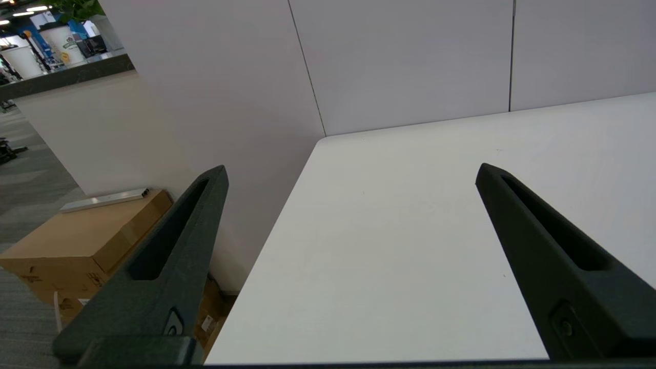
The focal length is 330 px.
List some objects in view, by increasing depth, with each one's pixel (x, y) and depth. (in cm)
1. brown cardboard box: [74, 254]; 89.1 cm
2. white paper cup: [22, 59]; 104.4 cm
3. silver metal bar: [125, 196]; 109.5 cm
4. white paper cup: [61, 39]; 110.4 cm
5. brown cardboard box: [210, 317]; 134.1 cm

